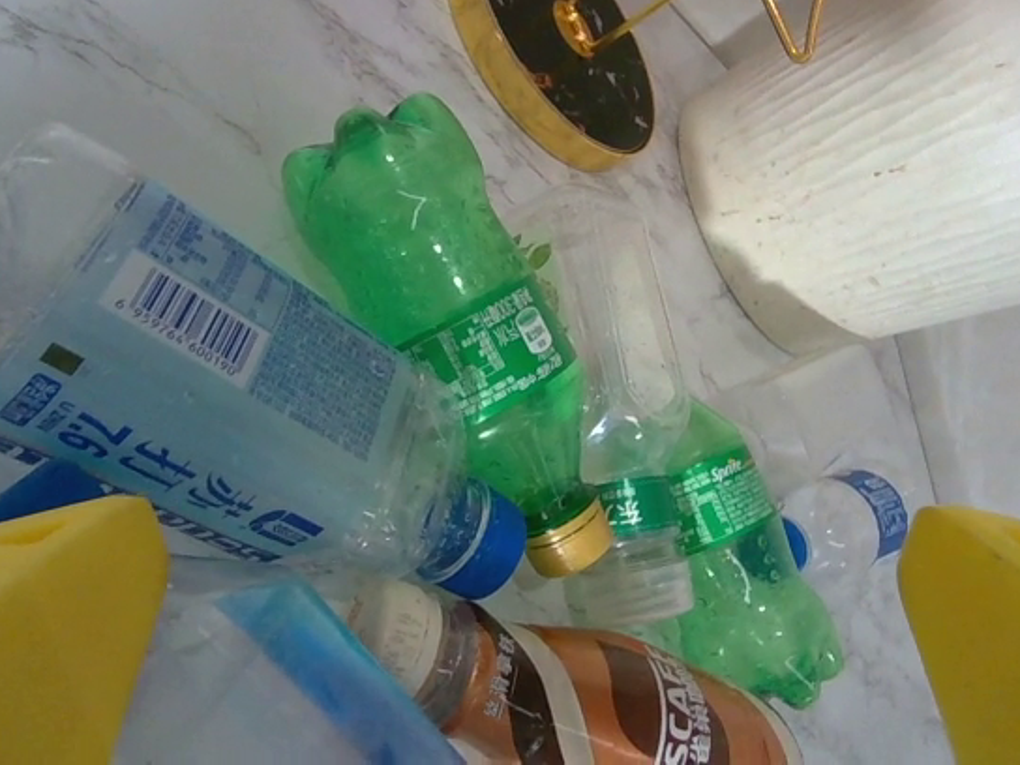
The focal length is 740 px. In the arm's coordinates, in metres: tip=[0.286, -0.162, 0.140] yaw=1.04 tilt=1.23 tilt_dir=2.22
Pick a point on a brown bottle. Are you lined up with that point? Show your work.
Brown bottle: at (529, 694)
Going straight down, the gripper lands at: (125, 624)
Gap right in the image ≈ 0.097 m
Gap up in the image ≈ -0.011 m
Image right, in the arm's axes = (cos(yaw), sin(yaw)) = (cos(1.04), sin(1.04)) = (0.506, 0.862)
Image up, in the arm's axes = (-sin(yaw), cos(yaw)) = (-0.862, 0.506)
Move = gap right × image right + gap up × image up = 0.097 × (0.506, 0.862) + (-0.011) × (-0.862, 0.506) = (0.059, 0.078) m
New position = tip + move = (0.286, -0.162) + (0.059, 0.078) = (0.345, -0.084) m
Length of the move = √(0.059² + 0.078²) = 0.098 m
Lined up (within 0.02 m)? 0.098 ≥ 0.02, so no
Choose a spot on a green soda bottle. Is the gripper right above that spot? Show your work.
Green soda bottle: at (758, 629)
Going straight down, the gripper lands at: (125, 624)
Gap right in the image ≈ 0.217 m
Gap up in the image ≈ 0.019 m
Image right, in the arm's axes = (cos(yaw), sin(yaw)) = (cos(1.04), sin(1.04)) = (0.506, 0.862)
Image up, in the arm's axes = (-sin(yaw), cos(yaw)) = (-0.862, 0.506)
Move = gap right × image right + gap up × image up = 0.217 × (0.506, 0.862) + 0.019 × (-0.862, 0.506) = (0.093, 0.197) m
New position = tip + move = (0.286, -0.162) + (0.093, 0.197) = (0.379, 0.035) m
Length of the move = √(0.093² + 0.197²) = 0.218 m
Lined up (within 0.02 m)? 0.218 ≥ 0.02, so no
